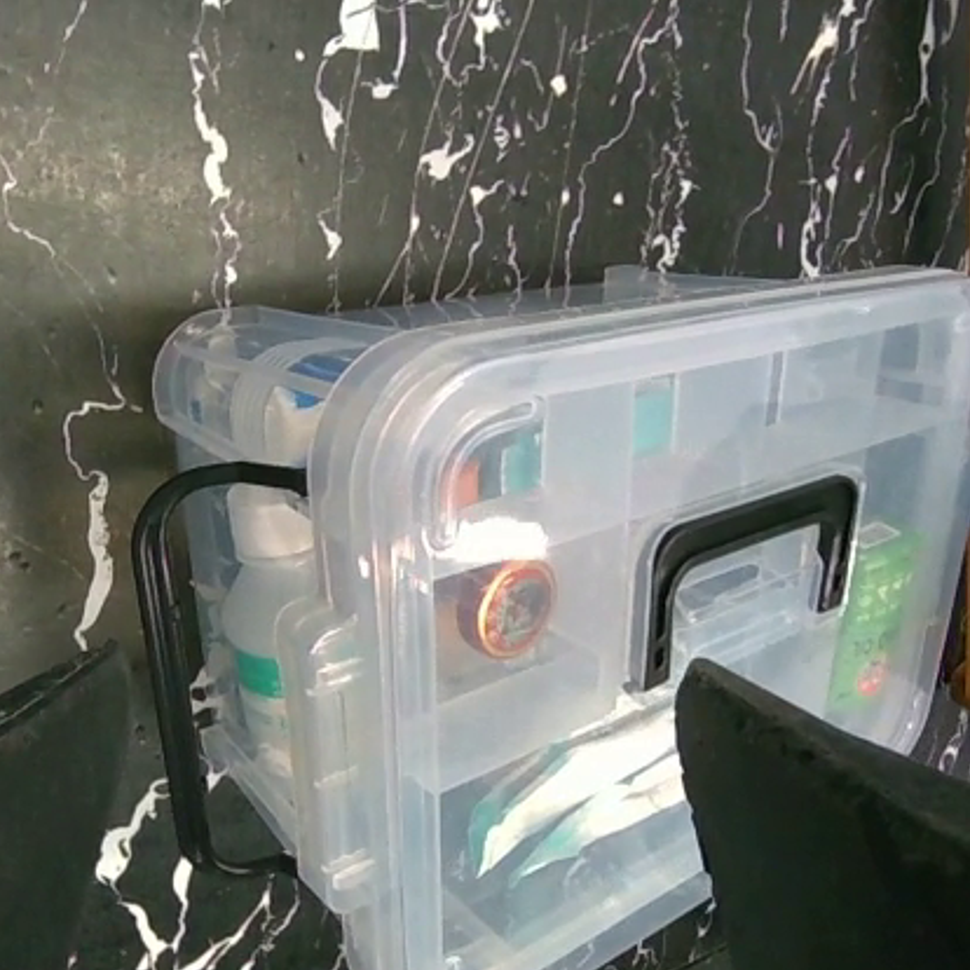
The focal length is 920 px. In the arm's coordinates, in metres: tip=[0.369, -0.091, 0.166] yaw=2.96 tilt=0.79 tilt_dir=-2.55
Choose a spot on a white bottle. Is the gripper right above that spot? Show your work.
White bottle: pixel (251, 645)
Going straight down, the gripper lands at: (321, 622)
Offset right in the picture ≈ 0.025 m, after correcting for the viewing angle (in raw pixels, the point is left of the landing spot)
Offset up in the picture ≈ -0.046 m
Picture right, in the arm's axes = (cos(yaw), sin(yaw)) = (cos(2.96), sin(2.96)) = (-0.984, 0.181)
Picture up, in the arm's axes = (-sin(yaw), cos(yaw)) = (-0.181, -0.984)
Move = offset right × picture right + offset up × picture up = 0.025 × (-0.984, 0.181) + (-0.046) × (-0.181, -0.984) = (-0.016, 0.050) m
New position = tip + move = (0.369, -0.091) + (-0.016, 0.050) = (0.353, -0.041) m
Distance to move = √((-0.016)² + 0.050²) = 0.052 m
Lined up (within 0.02 m)? 0.052 ≥ 0.02, so no
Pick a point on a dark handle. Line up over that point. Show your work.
Dark handle: pixel (755, 523)
Going straight down, the gripper lands at: (321, 622)
Offset right in the picture ≈ 0.113 m
Offset up in the picture ≈ 0.000 m
Picture right, in the arm's axes = (cos(yaw), sin(yaw)) = (cos(2.96), sin(2.96)) = (-0.984, 0.181)
Picture up, in the arm's axes = (-sin(yaw), cos(yaw)) = (-0.181, -0.984)
Move = offset right × picture right + offset up × picture up = 0.113 × (-0.984, 0.181) + 0.000 × (-0.181, -0.984) = (-0.111, 0.020) m
New position = tip + move = (0.369, -0.091) + (-0.111, 0.020) = (0.258, -0.071) m
Distance to move = √((-0.111)² + 0.020²) = 0.113 m
Lined up to begin with (within 0.02 m)? 0.113 ≥ 0.02, so no
